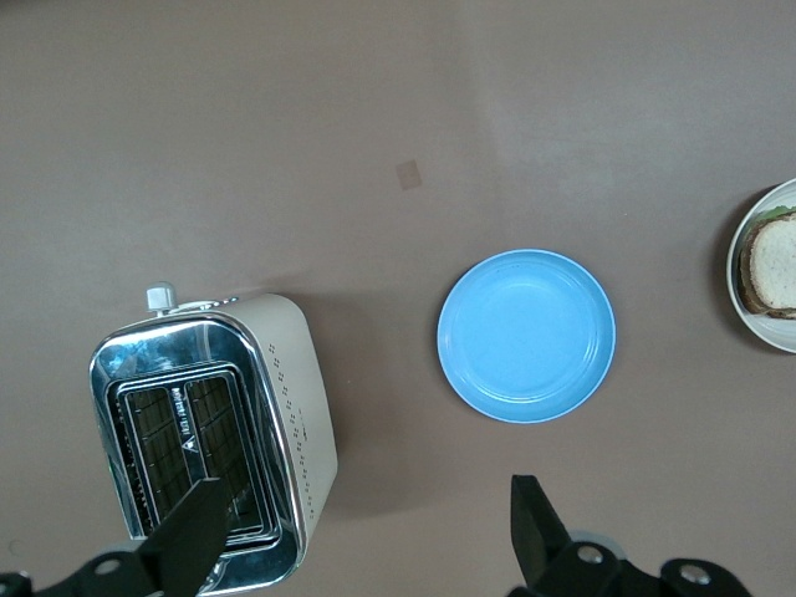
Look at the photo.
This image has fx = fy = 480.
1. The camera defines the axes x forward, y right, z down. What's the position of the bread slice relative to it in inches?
(20.1, 15.4, -1.7)
